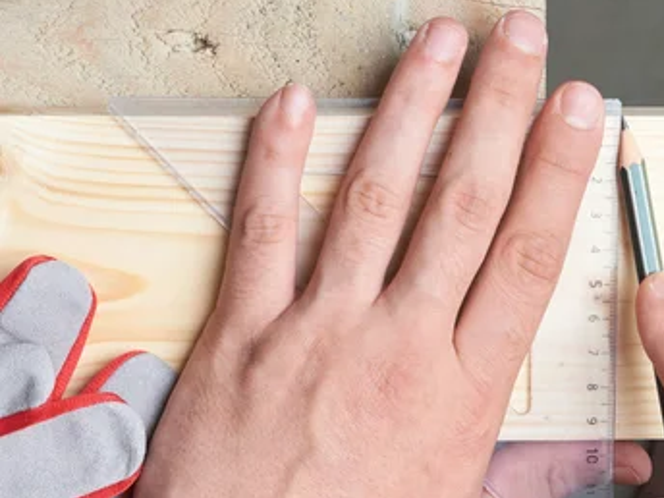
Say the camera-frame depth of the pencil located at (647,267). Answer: 48.4 cm
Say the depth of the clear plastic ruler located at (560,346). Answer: 49.7 cm
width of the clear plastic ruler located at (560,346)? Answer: 11.9 cm
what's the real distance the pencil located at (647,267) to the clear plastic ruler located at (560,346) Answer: 3.6 cm
